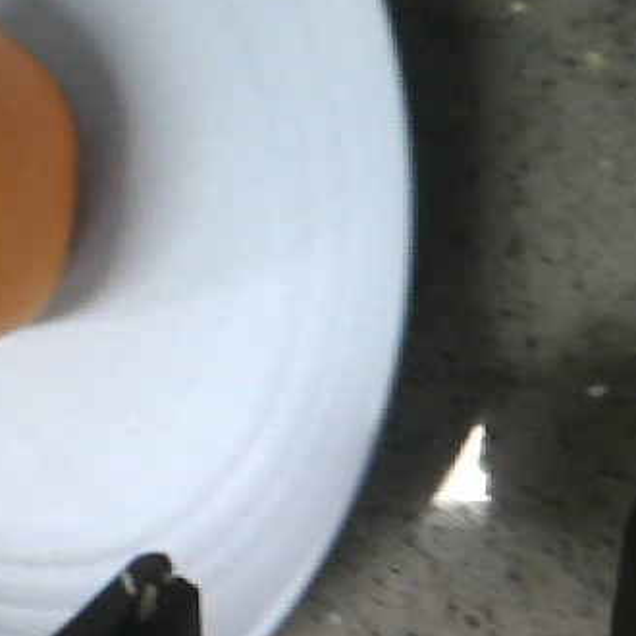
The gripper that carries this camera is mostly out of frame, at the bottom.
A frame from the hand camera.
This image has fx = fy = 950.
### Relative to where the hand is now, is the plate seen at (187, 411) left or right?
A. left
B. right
A.

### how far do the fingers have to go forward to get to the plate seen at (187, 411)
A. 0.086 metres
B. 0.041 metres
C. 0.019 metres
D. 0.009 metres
A.

